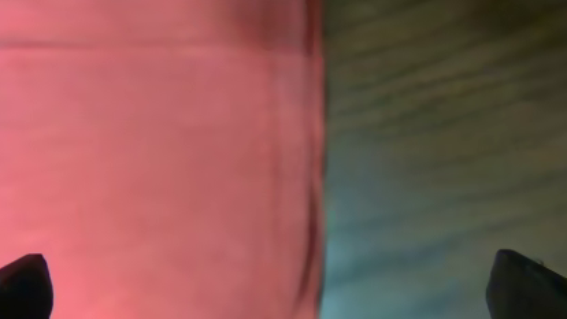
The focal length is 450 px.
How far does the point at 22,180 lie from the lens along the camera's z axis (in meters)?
0.185

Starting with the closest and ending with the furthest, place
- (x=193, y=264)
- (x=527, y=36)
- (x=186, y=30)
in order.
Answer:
(x=527, y=36) → (x=186, y=30) → (x=193, y=264)

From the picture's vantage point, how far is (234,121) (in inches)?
6.19

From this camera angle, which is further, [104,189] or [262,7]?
[104,189]

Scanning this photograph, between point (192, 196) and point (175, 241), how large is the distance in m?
0.021

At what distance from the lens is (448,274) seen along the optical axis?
0.155 meters

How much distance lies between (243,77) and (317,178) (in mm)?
44

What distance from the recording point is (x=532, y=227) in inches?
5.72

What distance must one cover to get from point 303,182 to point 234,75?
4.4cm

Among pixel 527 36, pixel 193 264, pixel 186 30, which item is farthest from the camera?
pixel 193 264

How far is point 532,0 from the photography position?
0.128 meters

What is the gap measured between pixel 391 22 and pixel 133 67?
0.093 meters

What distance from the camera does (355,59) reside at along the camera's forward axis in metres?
0.143

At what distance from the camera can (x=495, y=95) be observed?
137mm

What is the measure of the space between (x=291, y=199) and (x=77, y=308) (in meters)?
0.112

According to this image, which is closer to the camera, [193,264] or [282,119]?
[282,119]

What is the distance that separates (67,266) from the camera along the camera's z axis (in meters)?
0.191

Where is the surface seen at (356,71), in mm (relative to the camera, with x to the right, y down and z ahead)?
(24, -29, 144)

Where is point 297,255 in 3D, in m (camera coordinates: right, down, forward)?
(0.005, 0.035, 0.166)

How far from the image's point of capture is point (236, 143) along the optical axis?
159mm

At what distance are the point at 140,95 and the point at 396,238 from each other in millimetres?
105

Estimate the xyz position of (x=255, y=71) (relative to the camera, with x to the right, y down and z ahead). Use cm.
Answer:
(-1.0, -3.0, 15.1)

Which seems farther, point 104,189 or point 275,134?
point 104,189
